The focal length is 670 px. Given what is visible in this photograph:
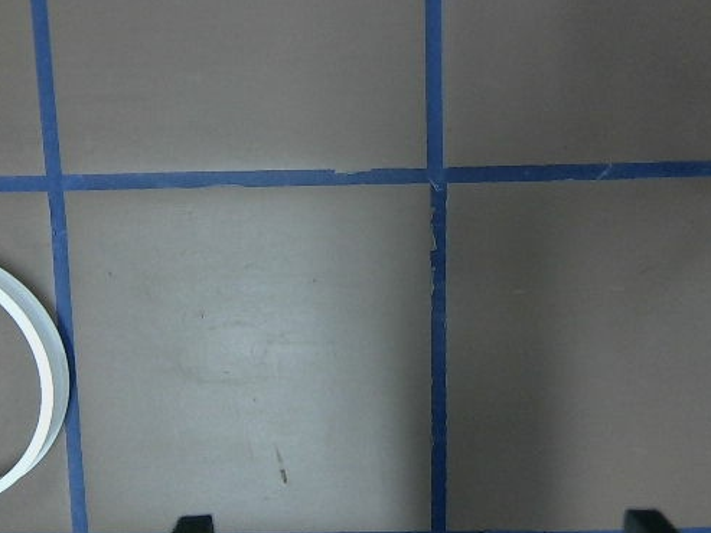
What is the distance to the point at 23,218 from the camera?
0.427 metres

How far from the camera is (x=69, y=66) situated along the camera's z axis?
0.416 m

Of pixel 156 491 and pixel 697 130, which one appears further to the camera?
pixel 156 491

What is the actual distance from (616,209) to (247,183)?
0.231m

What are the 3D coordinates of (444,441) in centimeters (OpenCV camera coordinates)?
(5.9, 11.5, 43.5)

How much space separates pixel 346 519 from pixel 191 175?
24.7 centimetres

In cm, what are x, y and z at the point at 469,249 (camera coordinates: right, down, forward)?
(7.2, -1.0, 42.1)

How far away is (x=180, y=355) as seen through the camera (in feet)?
1.423

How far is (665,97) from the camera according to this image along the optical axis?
40.8 cm

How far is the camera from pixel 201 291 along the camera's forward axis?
1.407 feet

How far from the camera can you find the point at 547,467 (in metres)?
0.435

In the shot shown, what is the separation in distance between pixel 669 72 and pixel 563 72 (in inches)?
2.54

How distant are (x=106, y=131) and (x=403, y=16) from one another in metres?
0.196

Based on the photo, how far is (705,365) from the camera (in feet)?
1.393

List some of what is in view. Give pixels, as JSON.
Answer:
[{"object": "white half-ring", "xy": [54, 383]}]

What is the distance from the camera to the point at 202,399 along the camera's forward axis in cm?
43.7

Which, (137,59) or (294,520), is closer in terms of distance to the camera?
(137,59)

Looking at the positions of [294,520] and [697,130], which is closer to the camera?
[697,130]
